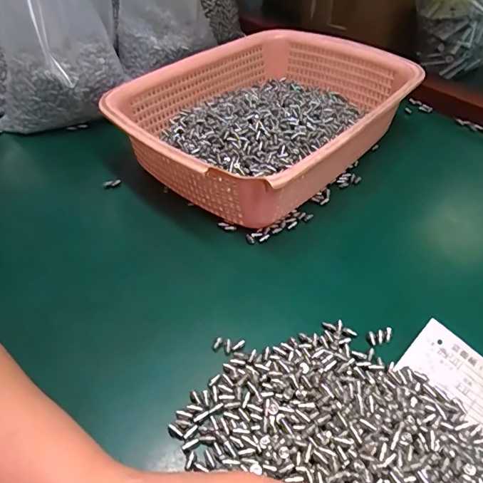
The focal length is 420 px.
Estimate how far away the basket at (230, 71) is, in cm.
43.6
